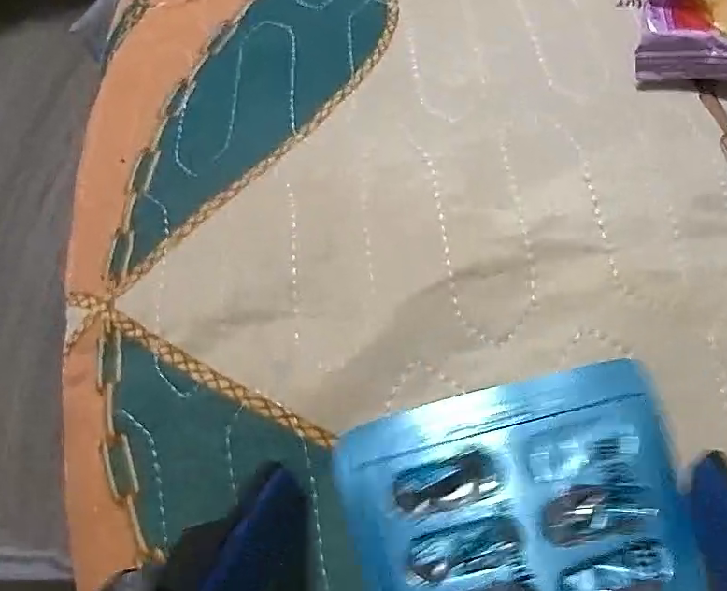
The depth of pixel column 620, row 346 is 0.120 meters.
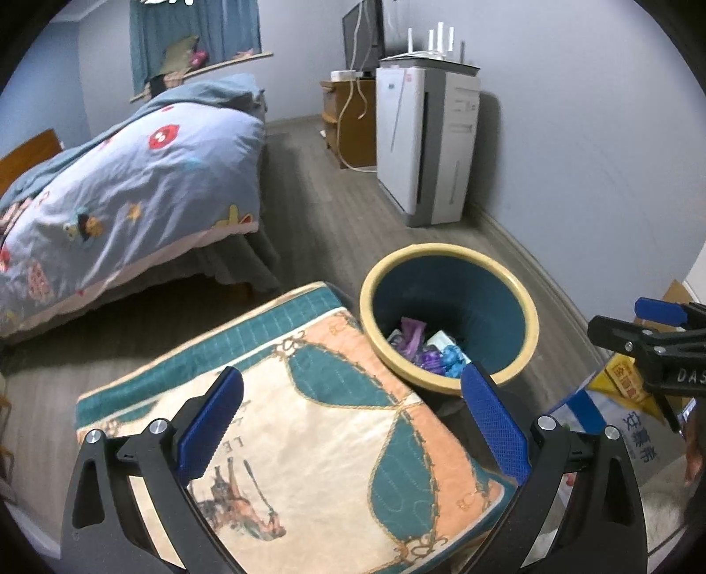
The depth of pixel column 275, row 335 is 0.363 meters.
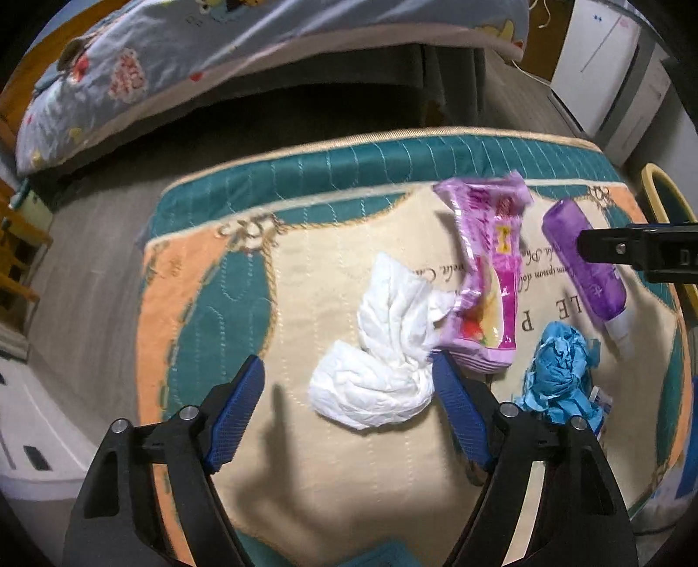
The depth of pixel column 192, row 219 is 0.179 meters.
